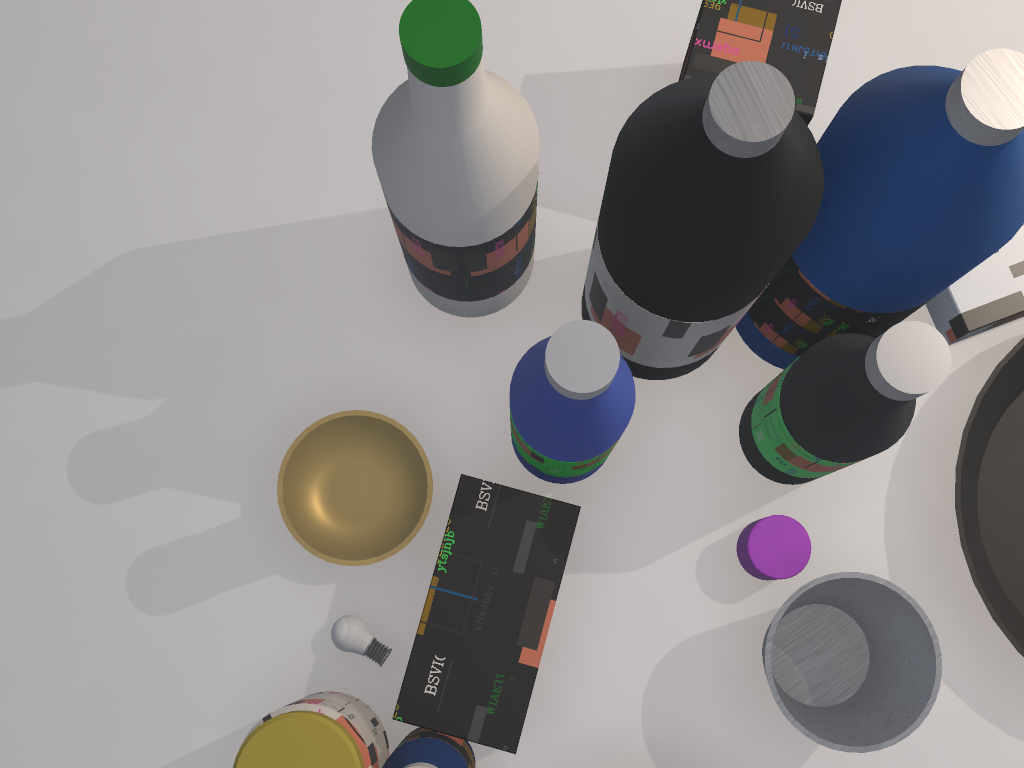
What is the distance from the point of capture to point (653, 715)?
703 millimetres

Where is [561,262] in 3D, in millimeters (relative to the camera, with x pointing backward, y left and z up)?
(-748, -30, 73)

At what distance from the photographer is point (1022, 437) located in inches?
28.52

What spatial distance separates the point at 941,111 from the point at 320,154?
0.411 m

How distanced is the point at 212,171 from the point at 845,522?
0.430 metres

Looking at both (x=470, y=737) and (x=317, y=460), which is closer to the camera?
(x=470, y=737)

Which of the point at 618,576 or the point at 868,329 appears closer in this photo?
the point at 868,329

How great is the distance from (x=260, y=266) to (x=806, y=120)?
326mm

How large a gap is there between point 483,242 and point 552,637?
0.799 feet

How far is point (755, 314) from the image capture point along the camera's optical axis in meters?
0.689

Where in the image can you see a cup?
(853, 662)

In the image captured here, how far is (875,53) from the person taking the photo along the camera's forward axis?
770mm

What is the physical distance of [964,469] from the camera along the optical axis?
68.8cm

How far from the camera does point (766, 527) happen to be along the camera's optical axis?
685mm

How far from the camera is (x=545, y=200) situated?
29.70 inches

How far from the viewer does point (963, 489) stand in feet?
2.248

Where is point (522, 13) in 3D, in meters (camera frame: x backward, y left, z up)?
(-0.775, -0.007, 0.230)

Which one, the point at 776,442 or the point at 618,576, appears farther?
the point at 618,576
